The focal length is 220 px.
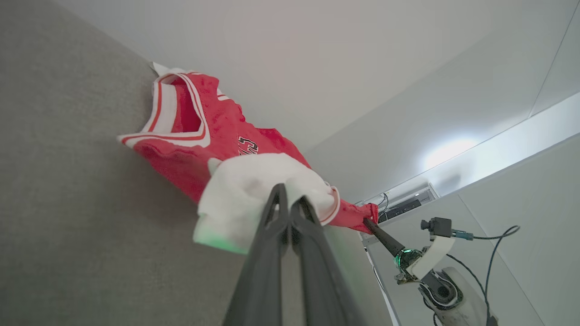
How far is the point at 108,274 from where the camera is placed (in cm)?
13.5

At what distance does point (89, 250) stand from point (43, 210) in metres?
0.035

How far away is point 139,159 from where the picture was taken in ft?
0.615

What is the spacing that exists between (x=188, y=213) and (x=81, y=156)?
8.9 cm

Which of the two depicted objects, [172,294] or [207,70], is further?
[207,70]

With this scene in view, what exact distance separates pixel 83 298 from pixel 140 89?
7.48 inches

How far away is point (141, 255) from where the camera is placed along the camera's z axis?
6.07 inches

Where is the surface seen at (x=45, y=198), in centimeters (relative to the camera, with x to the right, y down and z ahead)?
(-14.7, 2.5, 12.8)

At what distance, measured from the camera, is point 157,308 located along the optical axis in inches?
5.77

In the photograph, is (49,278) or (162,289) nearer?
(49,278)

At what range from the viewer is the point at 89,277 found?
0.417 feet

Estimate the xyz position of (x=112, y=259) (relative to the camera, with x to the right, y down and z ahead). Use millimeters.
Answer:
(-113, 66, 140)

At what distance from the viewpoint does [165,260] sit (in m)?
0.164

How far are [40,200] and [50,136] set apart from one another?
0.155 ft

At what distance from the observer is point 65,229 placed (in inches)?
5.07

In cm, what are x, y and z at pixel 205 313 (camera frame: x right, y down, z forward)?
(-6.4, 12.1, 16.9)

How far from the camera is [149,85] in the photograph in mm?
244

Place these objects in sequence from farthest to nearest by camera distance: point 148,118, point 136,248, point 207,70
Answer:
point 207,70
point 148,118
point 136,248

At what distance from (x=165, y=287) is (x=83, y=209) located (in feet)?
0.249

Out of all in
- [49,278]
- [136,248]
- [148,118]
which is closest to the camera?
[49,278]

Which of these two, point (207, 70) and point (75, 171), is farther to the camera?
point (207, 70)

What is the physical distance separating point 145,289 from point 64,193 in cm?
8.2

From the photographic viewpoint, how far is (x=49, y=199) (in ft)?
0.424
